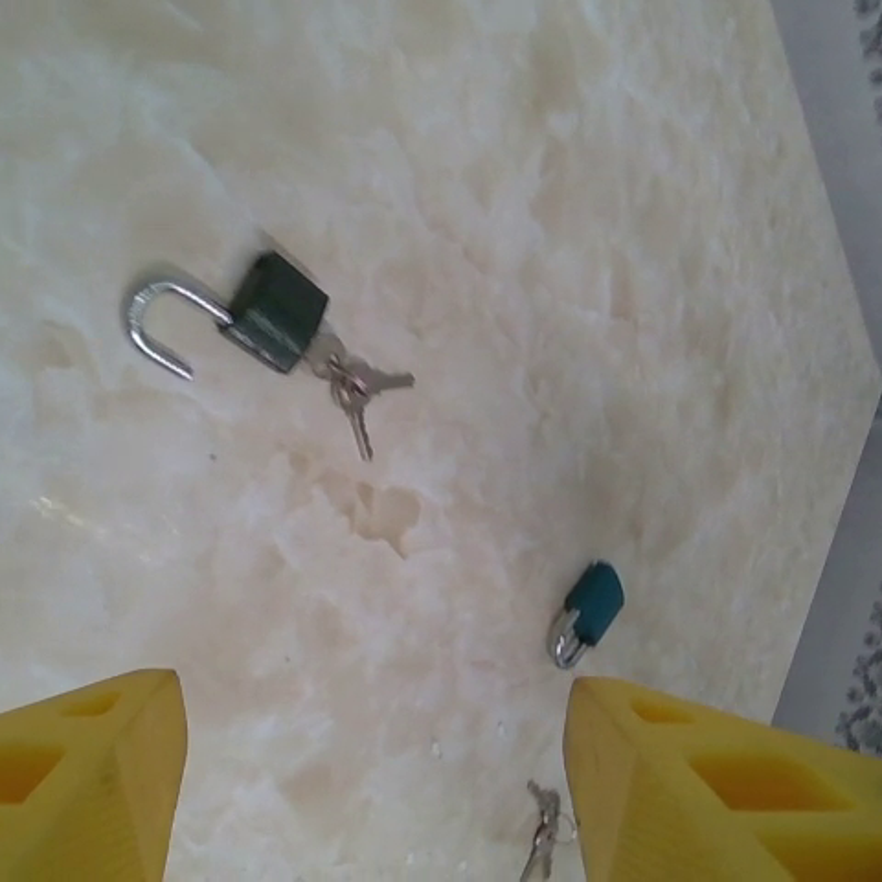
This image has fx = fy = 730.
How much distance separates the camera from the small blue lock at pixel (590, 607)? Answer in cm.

Roughly 40.4 cm

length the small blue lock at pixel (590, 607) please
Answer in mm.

Roughly 63 mm

